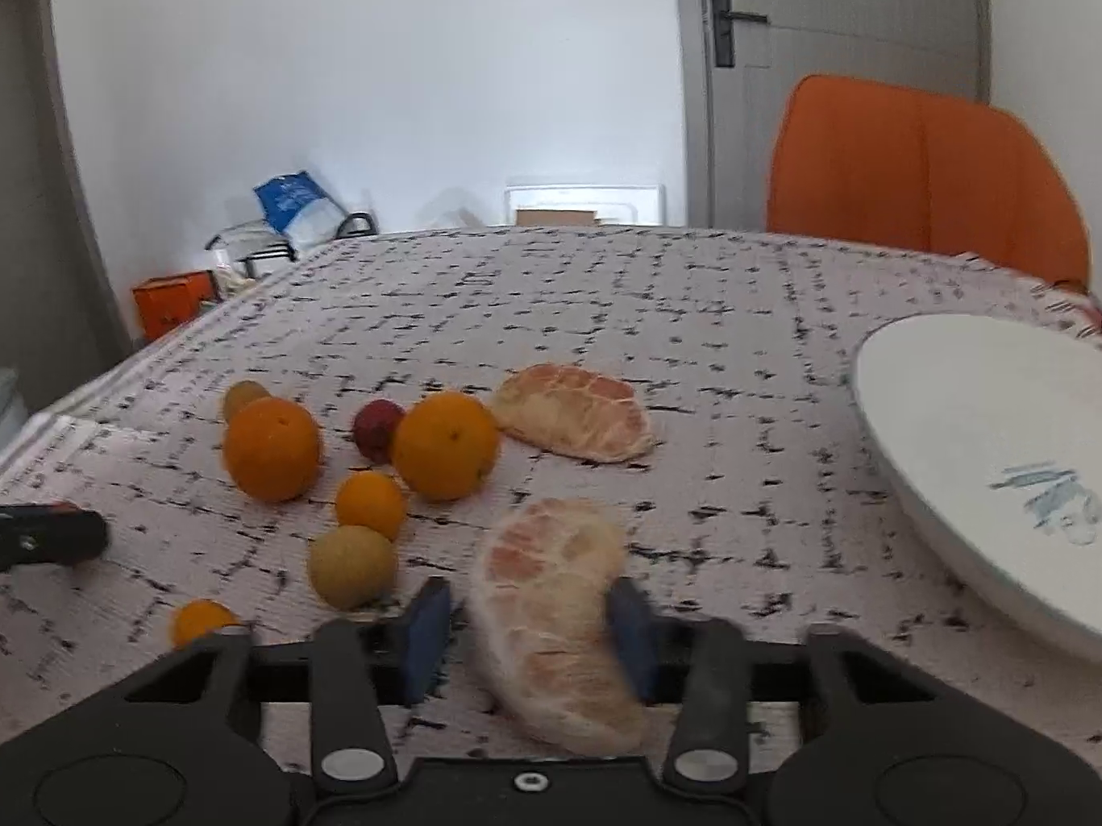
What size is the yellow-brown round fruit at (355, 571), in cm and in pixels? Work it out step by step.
Real size ≈ 2.5 cm
Endpoints: (335, 528), (369, 602)
Size in the image = √((369 − 335)² + (602 − 528)²) = 81 px
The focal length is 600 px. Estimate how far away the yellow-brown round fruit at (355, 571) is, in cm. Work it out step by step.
Depth = focal length × real size / size in the image = 600 × 2.5 / 81 = 18.5 cm
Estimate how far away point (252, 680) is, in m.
0.08
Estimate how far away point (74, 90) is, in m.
1.73
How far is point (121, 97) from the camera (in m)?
1.75
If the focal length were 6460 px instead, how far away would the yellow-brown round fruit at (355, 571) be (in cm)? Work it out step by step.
Depth = focal length × real size / size in the image = 6460 × 2.5 / 81 = 199.4 cm
